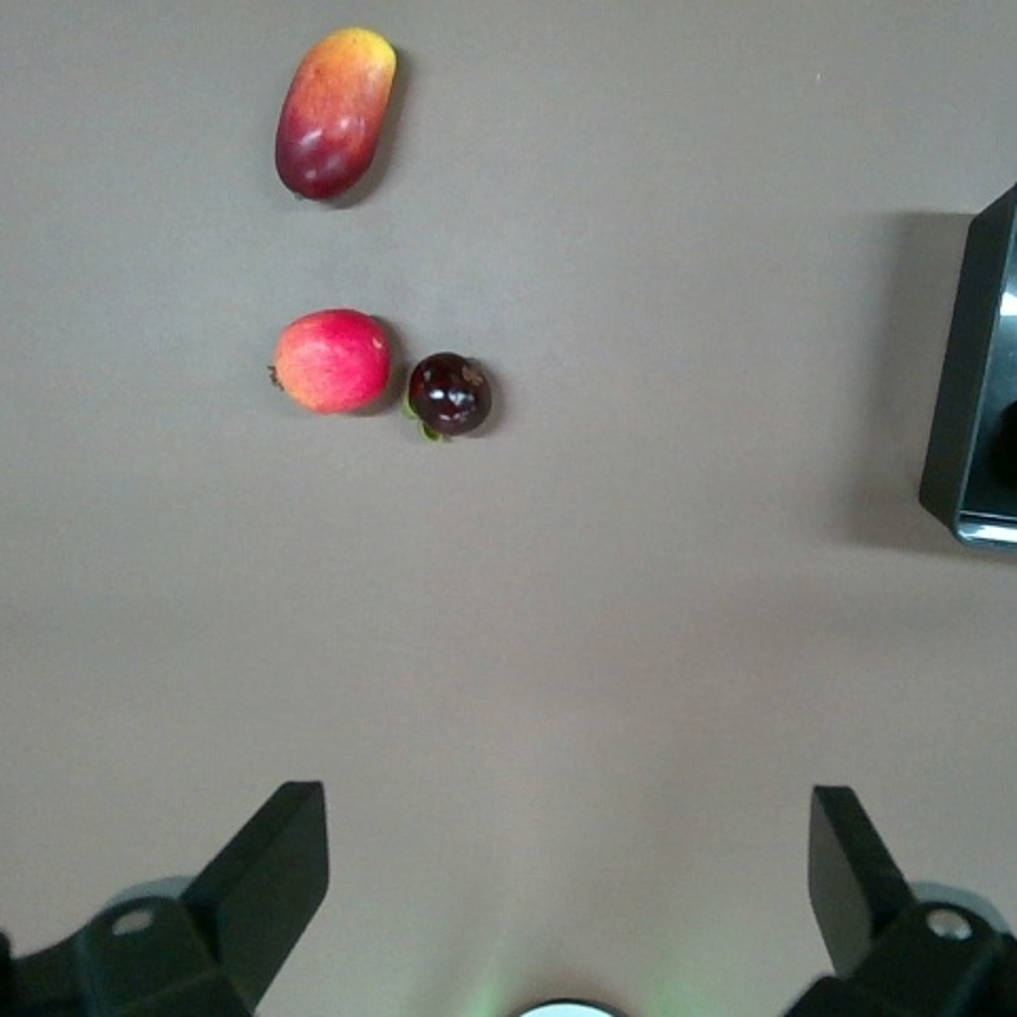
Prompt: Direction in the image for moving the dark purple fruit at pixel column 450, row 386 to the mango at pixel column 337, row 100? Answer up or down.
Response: up

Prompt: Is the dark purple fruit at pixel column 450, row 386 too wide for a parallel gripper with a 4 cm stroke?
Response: Yes.

